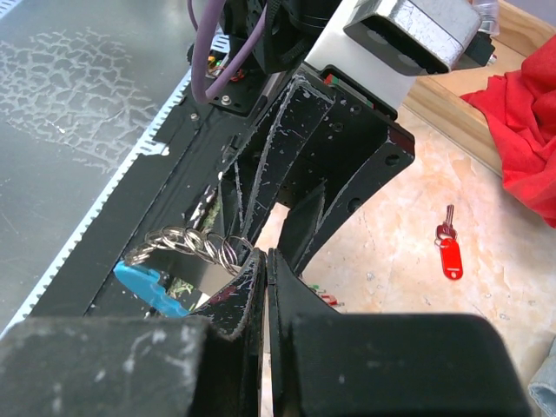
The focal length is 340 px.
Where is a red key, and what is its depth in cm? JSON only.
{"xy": [450, 254], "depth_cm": 38.9}
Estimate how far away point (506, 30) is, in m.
0.526
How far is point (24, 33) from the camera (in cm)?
53.4
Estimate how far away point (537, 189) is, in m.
0.341
